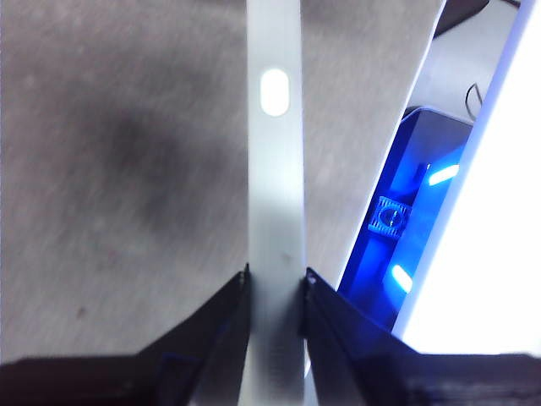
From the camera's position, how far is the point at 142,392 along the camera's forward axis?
0.171ft

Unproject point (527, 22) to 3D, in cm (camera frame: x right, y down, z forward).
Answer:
(16.5, -11.9, 25.2)

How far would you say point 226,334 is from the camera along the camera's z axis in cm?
9.2

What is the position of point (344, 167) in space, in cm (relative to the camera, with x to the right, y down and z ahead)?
(4.4, -2.4, 25.1)

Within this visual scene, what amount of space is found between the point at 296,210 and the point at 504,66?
0.228 m

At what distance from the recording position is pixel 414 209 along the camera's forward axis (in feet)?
2.802

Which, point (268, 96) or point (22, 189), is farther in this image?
point (22, 189)

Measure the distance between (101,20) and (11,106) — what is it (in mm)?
85

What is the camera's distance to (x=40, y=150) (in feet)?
0.854

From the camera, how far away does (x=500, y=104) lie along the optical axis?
25.5 cm

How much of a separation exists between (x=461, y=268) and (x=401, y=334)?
59 mm

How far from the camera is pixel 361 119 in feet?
0.823

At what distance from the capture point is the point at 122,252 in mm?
257

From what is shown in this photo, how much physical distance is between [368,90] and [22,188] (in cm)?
24.0

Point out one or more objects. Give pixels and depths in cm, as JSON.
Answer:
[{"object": "handle", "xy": [275, 169], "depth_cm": 11.8}]

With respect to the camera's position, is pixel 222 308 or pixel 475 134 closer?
pixel 222 308

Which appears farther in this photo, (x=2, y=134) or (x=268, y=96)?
(x=2, y=134)

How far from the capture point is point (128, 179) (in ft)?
0.844
